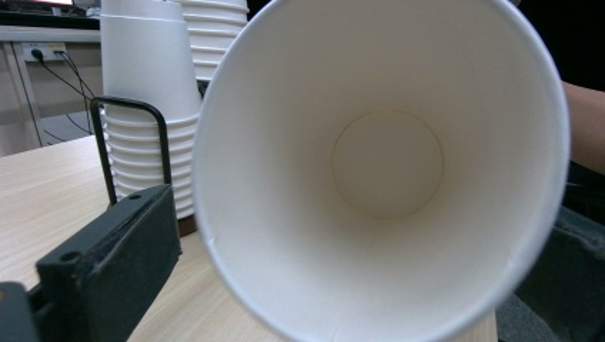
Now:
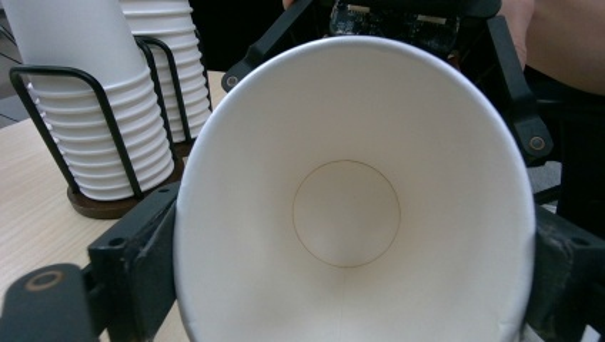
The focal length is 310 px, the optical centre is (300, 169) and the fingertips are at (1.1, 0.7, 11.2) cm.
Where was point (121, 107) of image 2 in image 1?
[177, 140]
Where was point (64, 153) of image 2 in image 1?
[115, 174]
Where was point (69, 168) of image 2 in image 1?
[114, 188]
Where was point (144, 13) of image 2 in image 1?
[209, 63]
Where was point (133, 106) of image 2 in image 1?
[186, 140]
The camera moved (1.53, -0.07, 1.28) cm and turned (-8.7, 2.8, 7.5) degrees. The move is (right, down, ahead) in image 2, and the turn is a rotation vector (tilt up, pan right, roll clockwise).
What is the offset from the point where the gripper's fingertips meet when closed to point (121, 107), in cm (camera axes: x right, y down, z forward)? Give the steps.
In image 1: (177, 140)
Lens distortion: small
Without the rotation = (177, 140) rotated by (8.7, -2.8, -7.5) degrees = (150, 109)
Shift in x = 150 - 121 = 29 px
Pixels from centre = 150 - 300 = -150 px
Depth = (focal length * move right - pixels from centre * move ahead) / shift = (310 * 1.53 - (-150) * 1.28) / 29 = (474.3 - (-192)) / 29 = 666.3 / 29 = 23.0 cm
Right of the camera: about -13.4 cm
Down from the camera: about -4.7 cm
Offset = (right, down, depth) - fingertips = (-13.4, -4.7, 23.0) - (1.1, 0.7, 11.2) = (-14.5, -5.4, 11.8) cm
Would closing now pinch that exact spot? no
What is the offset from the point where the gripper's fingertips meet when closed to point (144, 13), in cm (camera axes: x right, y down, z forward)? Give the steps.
In image 1: (209, 63)
Lens distortion: small
Without the rotation = (209, 63) rotated by (8.7, -2.8, -7.5) degrees = (168, 20)
Shift in x = 168 - 144 = 24 px
Pixels from centre = 168 - 300 = -132 px
Depth = (focal length * move right - pixels from centre * move ahead) / shift = (310 * 1.53 - (-132) * 1.28) / 24 = (474.3 - (-168.96)) / 24 = 643.26 / 24 = 26.8 cm
Right of the camera: about -13.7 cm
Down from the camera: about -13.7 cm
Offset = (right, down, depth) - fingertips = (-13.7, -13.7, 26.8) - (1.1, 0.7, 11.2) = (-14.8, -14.4, 15.6) cm
Would closing now pinch that exact spot? no
